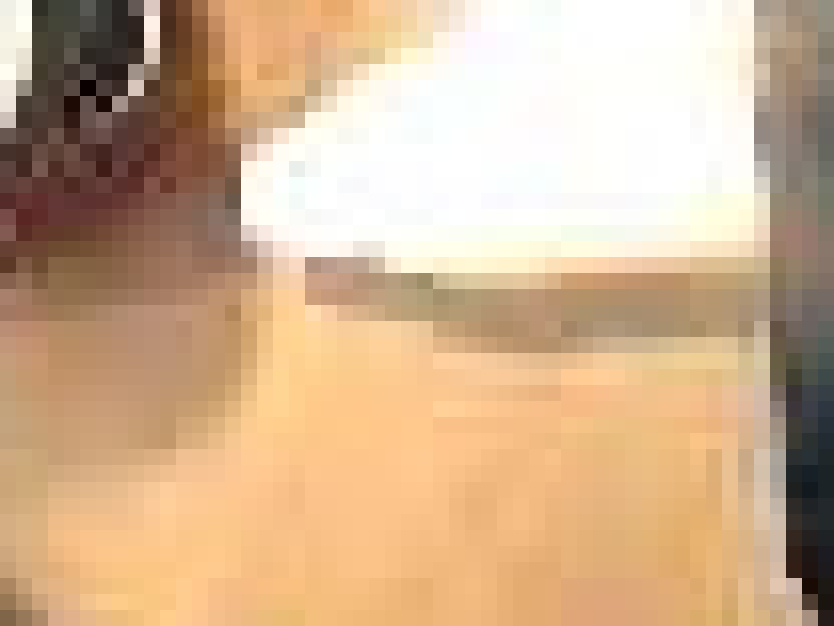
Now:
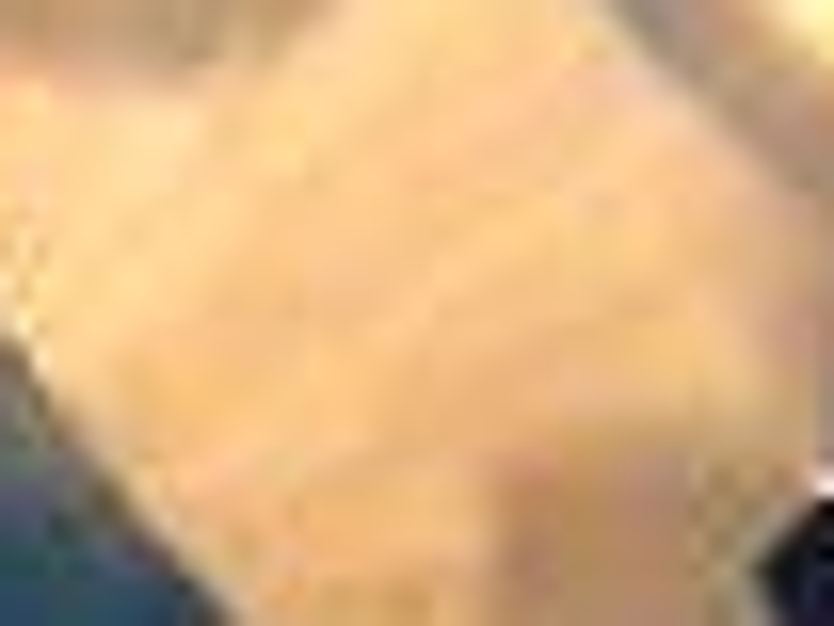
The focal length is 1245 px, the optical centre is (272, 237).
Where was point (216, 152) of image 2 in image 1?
[212, 483]
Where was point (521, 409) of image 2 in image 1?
[447, 575]
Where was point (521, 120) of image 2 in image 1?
[384, 400]
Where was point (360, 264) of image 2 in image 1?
[322, 521]
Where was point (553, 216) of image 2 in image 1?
[422, 450]
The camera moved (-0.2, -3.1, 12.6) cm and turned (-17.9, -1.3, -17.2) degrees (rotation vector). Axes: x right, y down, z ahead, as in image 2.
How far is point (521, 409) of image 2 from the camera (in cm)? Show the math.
Same point in image 1: (447, 575)
Lens distortion: too large to triangulate
Depth ≈ 21.3 cm
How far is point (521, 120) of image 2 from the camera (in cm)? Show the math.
Same point in image 1: (384, 400)
Lens distortion: small
Without the rotation = (384, 400) rotated by (17.9, 1.3, 17.2) degrees = (418, 44)
Parallax in x = 418 − 521 = -103 px
Pixels from centre = 418 − 272 = 146 px
Depth = (focal length × move right − pixels from centre × move ahead) ÷ parallax = (1245 × (-0.2) − 146 × 12.6) ÷ (-103) = (-249 − 1839.6) ÷ (-103) = -2088.6 ÷ (-103) = 20.3 cm
